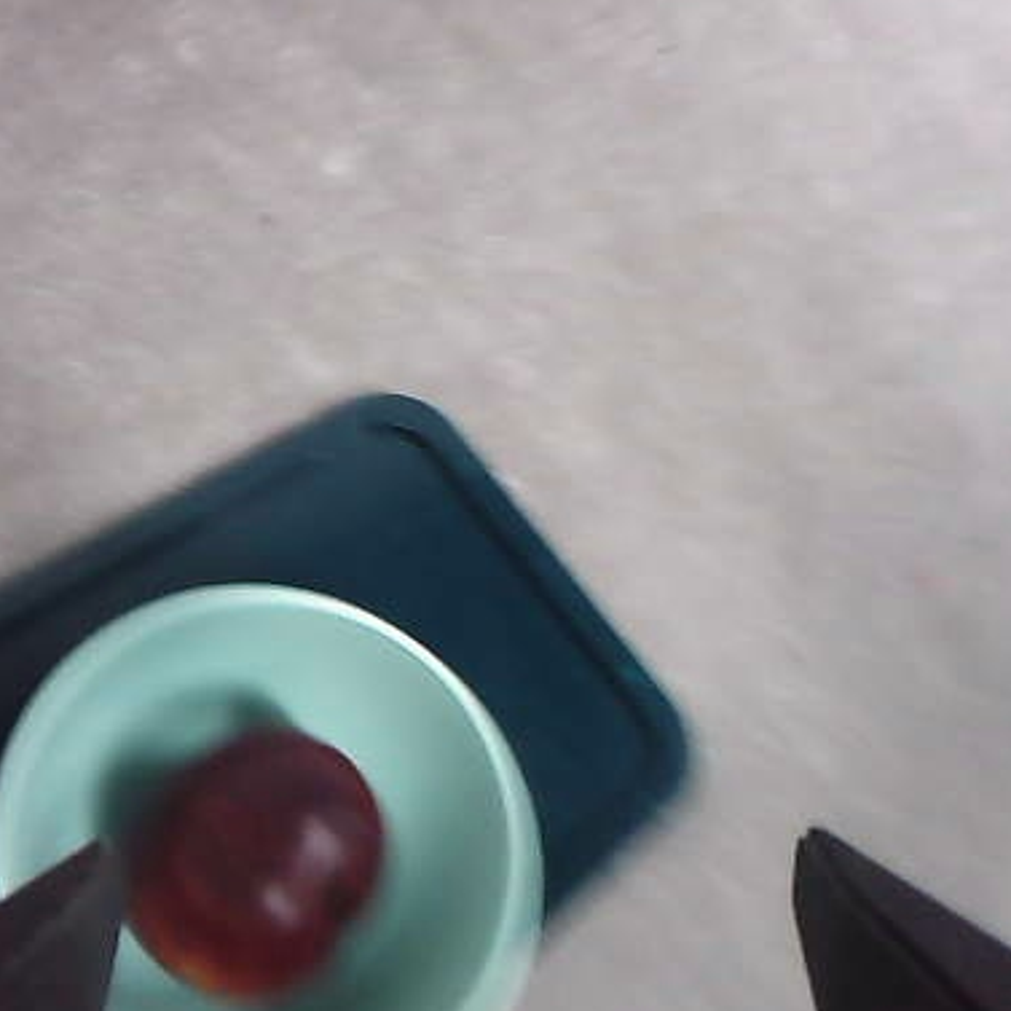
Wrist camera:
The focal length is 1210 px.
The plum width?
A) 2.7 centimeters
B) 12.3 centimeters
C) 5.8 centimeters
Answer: C) 5.8 centimeters
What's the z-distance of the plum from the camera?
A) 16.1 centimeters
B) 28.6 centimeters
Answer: B) 28.6 centimeters
